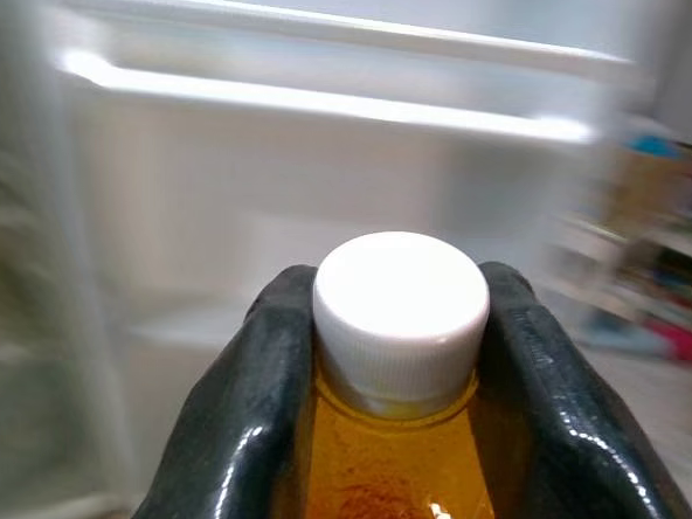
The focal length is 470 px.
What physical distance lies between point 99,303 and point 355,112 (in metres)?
0.245

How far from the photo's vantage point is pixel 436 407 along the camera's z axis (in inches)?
2.86

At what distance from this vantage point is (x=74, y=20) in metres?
0.284

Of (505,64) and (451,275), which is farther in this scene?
(505,64)

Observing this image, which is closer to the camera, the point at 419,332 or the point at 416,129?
the point at 419,332

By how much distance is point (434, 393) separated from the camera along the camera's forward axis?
0.232 ft

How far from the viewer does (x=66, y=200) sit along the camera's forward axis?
0.319 m

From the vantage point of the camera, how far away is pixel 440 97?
0.299 metres

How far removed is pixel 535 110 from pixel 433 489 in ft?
0.919

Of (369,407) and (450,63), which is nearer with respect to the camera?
(369,407)

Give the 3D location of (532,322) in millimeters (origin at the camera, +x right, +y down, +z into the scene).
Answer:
(28, 9, 68)

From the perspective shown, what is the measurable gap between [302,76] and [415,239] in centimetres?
24.4

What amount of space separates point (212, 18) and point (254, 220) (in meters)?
0.166

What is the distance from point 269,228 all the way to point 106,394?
19.9cm

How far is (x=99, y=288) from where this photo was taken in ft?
1.195

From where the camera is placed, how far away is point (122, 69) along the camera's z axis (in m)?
0.298

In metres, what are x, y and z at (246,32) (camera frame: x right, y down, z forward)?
(-0.061, -0.138, 0.284)

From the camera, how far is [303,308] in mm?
74

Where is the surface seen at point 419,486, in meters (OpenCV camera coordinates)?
(0.013, 0.041, 0.083)

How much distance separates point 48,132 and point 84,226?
69 mm

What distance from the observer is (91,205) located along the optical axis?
13.34 inches
